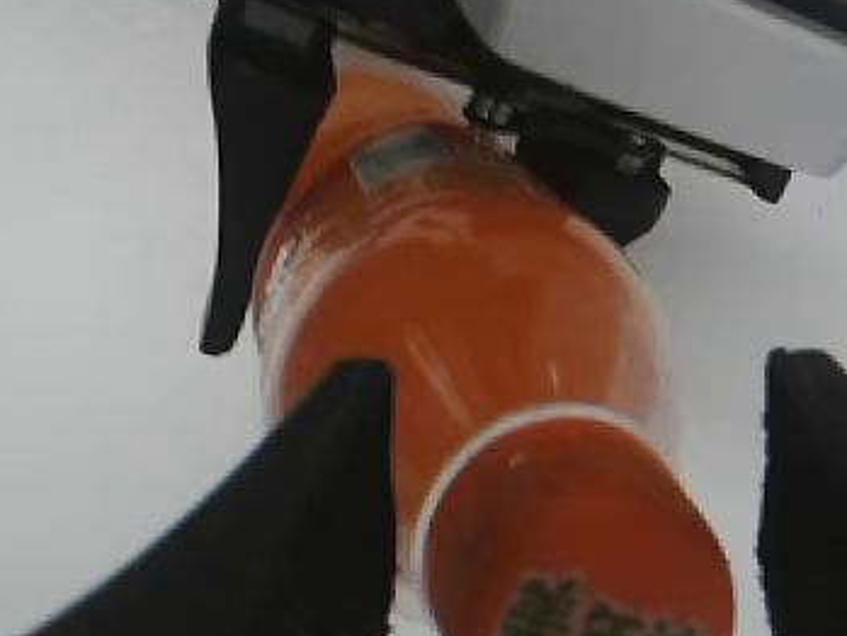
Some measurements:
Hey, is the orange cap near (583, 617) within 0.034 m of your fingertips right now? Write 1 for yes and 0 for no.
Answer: 1
